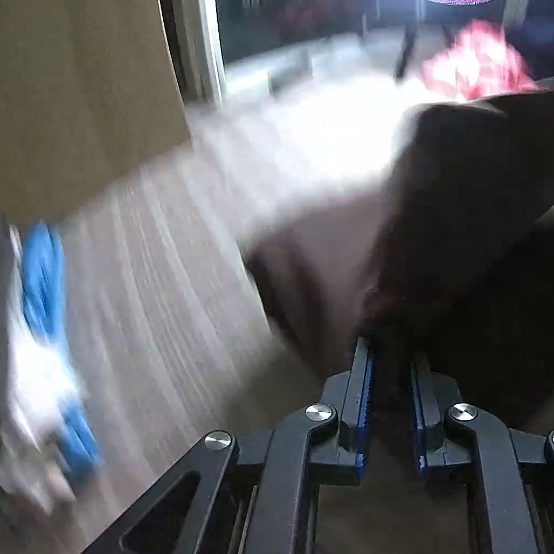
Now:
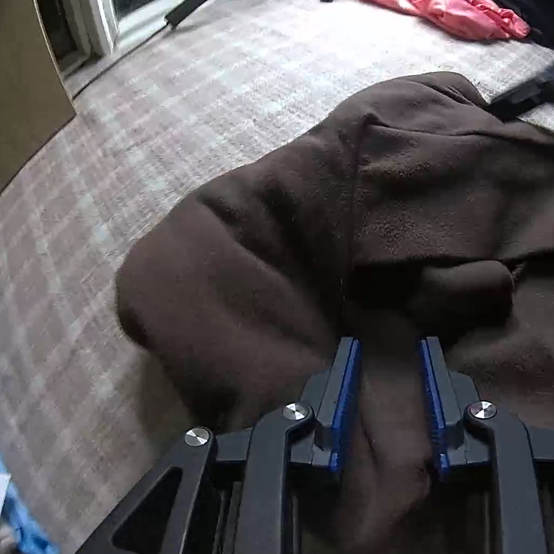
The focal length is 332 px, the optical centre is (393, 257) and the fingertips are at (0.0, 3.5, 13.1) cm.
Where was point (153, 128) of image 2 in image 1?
[257, 161]
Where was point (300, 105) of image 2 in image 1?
[373, 162]
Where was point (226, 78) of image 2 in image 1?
[316, 132]
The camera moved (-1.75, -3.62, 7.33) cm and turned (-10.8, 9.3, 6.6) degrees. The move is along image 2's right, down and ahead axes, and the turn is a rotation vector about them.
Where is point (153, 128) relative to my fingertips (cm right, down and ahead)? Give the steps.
Match in image 1: (257, 161)
Lens distortion: too large to triangulate
Depth: about 19.5 cm
Right of the camera: about -18.9 cm
Down from the camera: about -10.2 cm
Offset = (right, down, depth) - fingertips = (-18.9, -10.2, 19.5) - (0.0, 3.5, 13.1) = (-18.9, -13.7, 6.4) cm
If I closed now, would that point be between the fingertips? no
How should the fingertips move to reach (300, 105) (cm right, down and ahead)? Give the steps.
Match in image 1: (373, 162)
Lens distortion: too large to triangulate
Depth: about 22.9 cm
Right of the camera: about -7.2 cm
Down from the camera: about -11.7 cm
Offset = (right, down, depth) - fingertips = (-7.2, -11.7, 22.9) - (0.0, 3.5, 13.1) = (-7.2, -15.2, 9.8) cm
If I closed now, would that point be between the fingertips? no
